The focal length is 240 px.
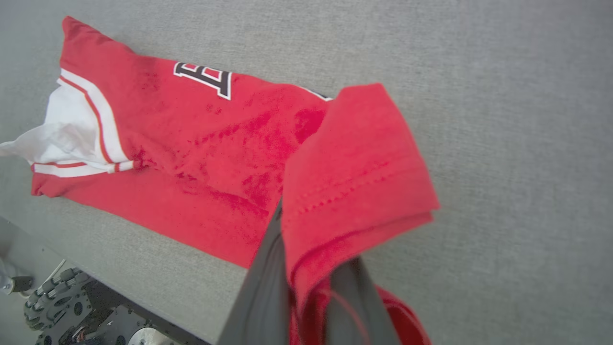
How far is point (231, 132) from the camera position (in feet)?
0.592

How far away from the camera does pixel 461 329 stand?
5.25 inches

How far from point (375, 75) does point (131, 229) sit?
0.797ft

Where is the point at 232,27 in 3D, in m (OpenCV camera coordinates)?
(-0.068, -0.132, 0.216)

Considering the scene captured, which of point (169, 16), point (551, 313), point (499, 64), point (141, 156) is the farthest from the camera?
point (169, 16)

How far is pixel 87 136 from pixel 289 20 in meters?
0.207

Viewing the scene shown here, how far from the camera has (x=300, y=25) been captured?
0.199 meters

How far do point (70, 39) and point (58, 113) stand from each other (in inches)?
2.93

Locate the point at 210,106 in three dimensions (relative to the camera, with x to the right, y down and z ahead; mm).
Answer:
(-77, -51, 190)

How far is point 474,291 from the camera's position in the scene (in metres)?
0.135

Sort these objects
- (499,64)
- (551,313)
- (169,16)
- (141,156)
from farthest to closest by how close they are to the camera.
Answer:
(169,16)
(141,156)
(499,64)
(551,313)

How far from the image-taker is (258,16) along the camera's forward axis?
0.698 feet

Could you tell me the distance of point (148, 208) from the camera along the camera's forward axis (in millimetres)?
197

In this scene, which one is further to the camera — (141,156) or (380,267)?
(141,156)

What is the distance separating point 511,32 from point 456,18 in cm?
4.0

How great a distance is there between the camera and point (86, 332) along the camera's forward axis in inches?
16.61

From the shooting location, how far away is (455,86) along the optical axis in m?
0.160

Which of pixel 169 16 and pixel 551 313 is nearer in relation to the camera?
pixel 551 313

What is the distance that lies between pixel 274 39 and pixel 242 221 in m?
0.155

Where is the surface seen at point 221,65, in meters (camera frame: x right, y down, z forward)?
(-0.074, -0.092, 0.207)

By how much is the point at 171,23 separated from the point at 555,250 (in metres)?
0.369

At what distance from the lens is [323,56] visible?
0.611 feet

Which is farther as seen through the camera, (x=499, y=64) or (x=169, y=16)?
(x=169, y=16)
